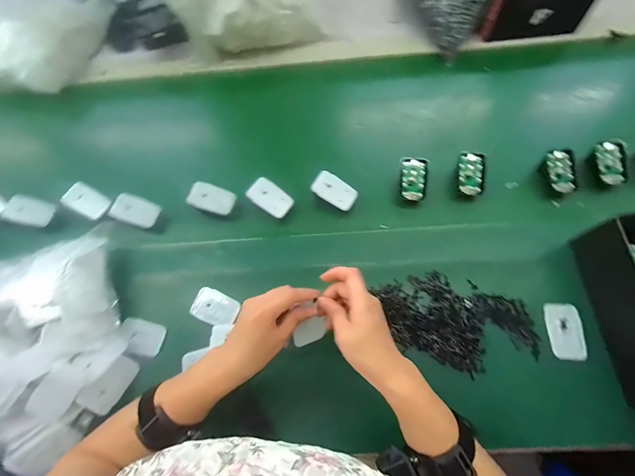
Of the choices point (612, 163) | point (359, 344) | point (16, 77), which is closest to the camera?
point (359, 344)

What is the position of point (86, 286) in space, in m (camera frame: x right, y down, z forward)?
(-0.311, 0.065, 0.424)

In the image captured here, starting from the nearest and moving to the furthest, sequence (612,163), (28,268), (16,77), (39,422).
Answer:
(39,422)
(28,268)
(612,163)
(16,77)

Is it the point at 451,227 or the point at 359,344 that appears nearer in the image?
the point at 359,344

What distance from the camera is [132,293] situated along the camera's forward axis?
451mm

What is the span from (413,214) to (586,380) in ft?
1.034

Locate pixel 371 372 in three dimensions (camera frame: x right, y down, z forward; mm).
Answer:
(53, 133, 310)

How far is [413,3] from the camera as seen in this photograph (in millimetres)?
614

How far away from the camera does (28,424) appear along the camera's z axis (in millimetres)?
366

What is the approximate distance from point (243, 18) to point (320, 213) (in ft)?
1.242

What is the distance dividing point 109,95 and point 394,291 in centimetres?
74.0

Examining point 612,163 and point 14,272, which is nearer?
point 14,272

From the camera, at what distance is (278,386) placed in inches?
16.74

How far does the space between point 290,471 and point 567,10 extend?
86.6 centimetres

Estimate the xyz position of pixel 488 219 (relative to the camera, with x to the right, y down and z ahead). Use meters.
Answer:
(0.278, -0.030, 0.514)

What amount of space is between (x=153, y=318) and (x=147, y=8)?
0.695 m

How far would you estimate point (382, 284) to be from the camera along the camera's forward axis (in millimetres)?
466

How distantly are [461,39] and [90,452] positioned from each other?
82.8 cm

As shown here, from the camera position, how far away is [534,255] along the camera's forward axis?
0.474 meters

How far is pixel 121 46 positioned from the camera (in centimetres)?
71.1

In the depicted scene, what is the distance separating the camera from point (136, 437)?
1.053 ft

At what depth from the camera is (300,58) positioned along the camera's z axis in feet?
2.184

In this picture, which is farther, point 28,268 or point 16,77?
point 16,77
